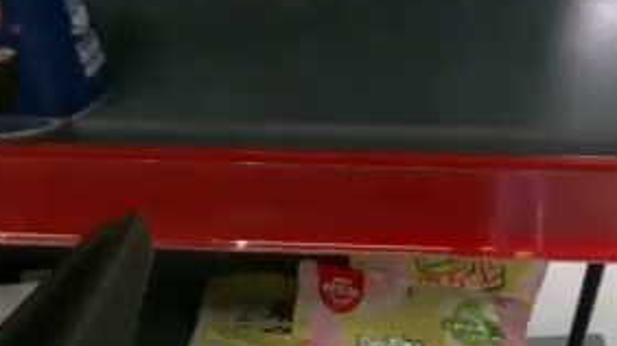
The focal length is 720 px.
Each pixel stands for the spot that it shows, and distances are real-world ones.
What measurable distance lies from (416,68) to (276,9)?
84mm

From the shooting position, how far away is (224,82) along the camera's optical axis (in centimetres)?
30.0

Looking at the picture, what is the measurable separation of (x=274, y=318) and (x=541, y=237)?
1.515 feet

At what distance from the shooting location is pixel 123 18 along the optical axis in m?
0.36

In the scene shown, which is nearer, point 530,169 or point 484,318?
point 530,169

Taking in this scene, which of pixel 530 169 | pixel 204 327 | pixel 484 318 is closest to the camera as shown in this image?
pixel 530 169

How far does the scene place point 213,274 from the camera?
2.460ft

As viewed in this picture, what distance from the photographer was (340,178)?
26.2 cm

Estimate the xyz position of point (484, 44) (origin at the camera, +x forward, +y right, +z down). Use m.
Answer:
(0.307, 0.075, -0.054)

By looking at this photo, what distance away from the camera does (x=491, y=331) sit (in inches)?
18.71

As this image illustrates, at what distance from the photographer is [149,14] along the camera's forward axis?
358 mm

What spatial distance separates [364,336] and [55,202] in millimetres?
287

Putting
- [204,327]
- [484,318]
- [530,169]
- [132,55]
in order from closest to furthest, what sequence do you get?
1. [530,169]
2. [132,55]
3. [484,318]
4. [204,327]

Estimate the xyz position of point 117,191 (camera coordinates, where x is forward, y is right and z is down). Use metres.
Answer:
(0.276, -0.071, 0.008)

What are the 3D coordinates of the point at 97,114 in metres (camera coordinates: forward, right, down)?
(0.286, -0.080, -0.021)

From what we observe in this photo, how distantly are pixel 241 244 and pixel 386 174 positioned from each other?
0.06m

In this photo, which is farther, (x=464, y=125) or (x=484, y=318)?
(x=484, y=318)

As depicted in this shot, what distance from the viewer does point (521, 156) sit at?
0.25 m

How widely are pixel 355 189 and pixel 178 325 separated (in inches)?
19.74

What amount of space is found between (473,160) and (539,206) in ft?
0.10

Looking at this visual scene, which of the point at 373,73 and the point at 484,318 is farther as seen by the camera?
the point at 484,318

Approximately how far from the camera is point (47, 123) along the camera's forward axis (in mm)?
278

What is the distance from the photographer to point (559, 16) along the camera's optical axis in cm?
32.0
